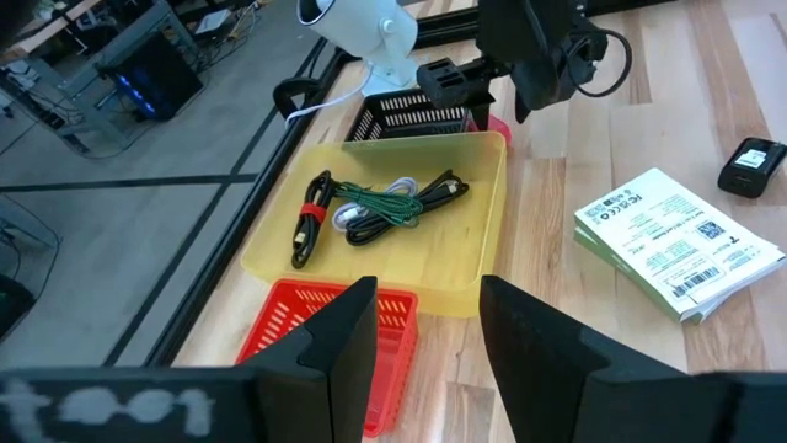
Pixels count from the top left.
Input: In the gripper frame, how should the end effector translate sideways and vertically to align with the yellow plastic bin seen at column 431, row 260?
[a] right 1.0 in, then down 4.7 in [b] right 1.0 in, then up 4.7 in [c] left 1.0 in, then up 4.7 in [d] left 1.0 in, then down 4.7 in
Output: [a]
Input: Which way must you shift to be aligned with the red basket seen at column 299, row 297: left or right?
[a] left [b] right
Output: [a]
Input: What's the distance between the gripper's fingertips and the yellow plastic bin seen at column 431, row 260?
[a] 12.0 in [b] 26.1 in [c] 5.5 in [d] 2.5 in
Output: [a]
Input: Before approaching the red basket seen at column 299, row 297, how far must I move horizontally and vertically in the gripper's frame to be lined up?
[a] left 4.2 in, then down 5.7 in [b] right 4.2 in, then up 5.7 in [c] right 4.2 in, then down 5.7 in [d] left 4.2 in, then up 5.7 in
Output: [a]
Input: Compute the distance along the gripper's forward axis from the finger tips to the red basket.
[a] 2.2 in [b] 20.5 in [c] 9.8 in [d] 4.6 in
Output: [c]
